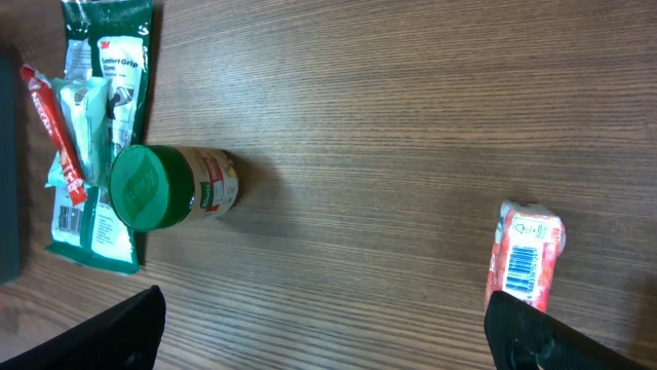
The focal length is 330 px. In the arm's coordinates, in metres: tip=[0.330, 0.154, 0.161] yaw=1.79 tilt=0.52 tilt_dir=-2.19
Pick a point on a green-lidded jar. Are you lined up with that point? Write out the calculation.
Green-lidded jar: at (171, 185)
Where the gripper would land: (407, 219)
Offset right in the picture ~ -0.154 m
Offset up in the picture ~ 0.026 m
Picture right, in the arm's axes = (cos(yaw), sin(yaw)) = (cos(1.79), sin(1.79)) = (-0.217, 0.976)
Picture up, in the arm's axes = (-sin(yaw), cos(yaw)) = (-0.976, -0.217)
Move = offset right * picture right + offset up * picture up = -0.154 * (-0.217, 0.976) + 0.026 * (-0.976, -0.217) = (0.008, -0.156) m
Target = tip + move = (0.330, 0.154) + (0.008, -0.156) = (0.338, -0.002) m
Distance to move = sqrt(0.008**2 + (-0.156)**2) = 0.156 m
Lined up (within 0.02 m)? 0.156 >= 0.02, so no
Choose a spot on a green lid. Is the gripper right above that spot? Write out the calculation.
Green lid: at (151, 178)
Where the gripper would land: (407, 219)
Offset right in the picture ~ -0.172 m
Offset up in the picture ~ 0.031 m
Picture right, in the arm's axes = (cos(yaw), sin(yaw)) = (cos(1.79), sin(1.79)) = (-0.217, 0.976)
Picture up, in the arm's axes = (-sin(yaw), cos(yaw)) = (-0.976, -0.217)
Move = offset right * picture right + offset up * picture up = -0.172 * (-0.217, 0.976) + 0.031 * (-0.976, -0.217) = (0.007, -0.175) m
Target = tip + move = (0.330, 0.154) + (0.007, -0.175) = (0.337, -0.021) m
Distance to move = sqrt(0.007**2 + (-0.175)**2) = 0.175 m
Lined up (within 0.02 m)? 0.175 >= 0.02, so no
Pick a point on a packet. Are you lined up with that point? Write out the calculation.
Packet: at (108, 24)
Where the gripper would land: (407, 219)
Offset right in the picture ~ -0.313 m
Offset up in the picture ~ 0.192 m
Picture right, in the arm's axes = (cos(yaw), sin(yaw)) = (cos(1.79), sin(1.79)) = (-0.217, 0.976)
Picture up, in the arm's axes = (-sin(yaw), cos(yaw)) = (-0.976, -0.217)
Move = offset right * picture right + offset up * picture up = -0.313 * (-0.217, 0.976) + 0.192 * (-0.976, -0.217) = (-0.119, -0.347) m
Target = tip + move = (0.330, 0.154) + (-0.119, -0.347) = (0.211, -0.193) m
Distance to move = sqrt((-0.119)**2 + (-0.347)**2) = 0.367 m
Lined up (within 0.02 m)? 0.367 >= 0.02, so no
